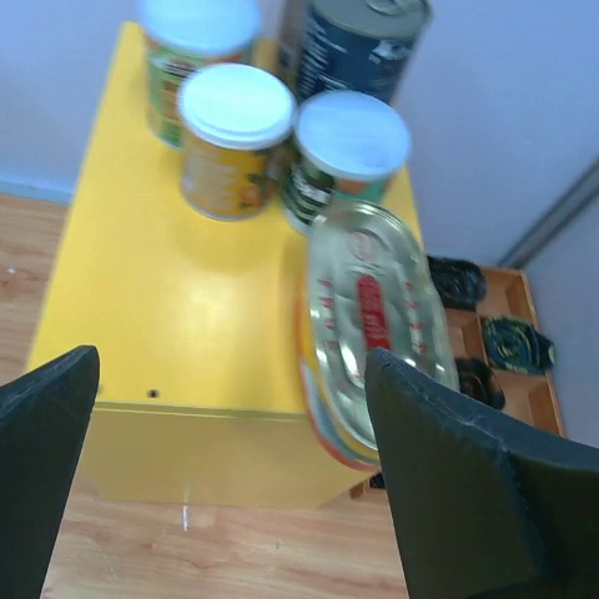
**Question:** How far apart sideways are the gripper tips and the oval tin seen at (372,296), and in what direction, in m? Return JSON. Count right as positive.
**Answer:** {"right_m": 0.071}

**Question:** How far from the camera would you say the oval tin seen at (372,296) is, in m? Return JSON.
**Answer:** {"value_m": 0.257}

**Question:** What's the forward offset of the green white-lidded can seen at (350,137) from the fingertips along the tool axis, in m? Return JSON.
**Answer:** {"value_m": 0.165}

**Question:** How far apart sideways are the gripper tips and the green white-lidded can seen at (350,137), and in what direction, in m? Return JSON. Count right as positive.
**Answer:** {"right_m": 0.063}

